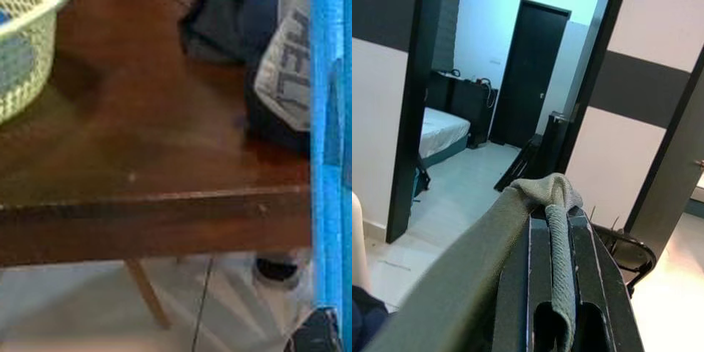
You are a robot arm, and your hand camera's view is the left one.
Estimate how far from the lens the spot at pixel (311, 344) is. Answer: 8.7 cm.
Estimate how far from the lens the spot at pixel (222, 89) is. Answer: 61.2 cm.
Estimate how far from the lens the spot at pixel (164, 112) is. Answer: 59.5 cm.
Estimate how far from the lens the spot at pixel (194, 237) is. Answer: 51.1 cm.
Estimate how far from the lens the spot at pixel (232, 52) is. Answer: 63.9 cm.
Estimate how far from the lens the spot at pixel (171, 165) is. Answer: 52.2 cm.
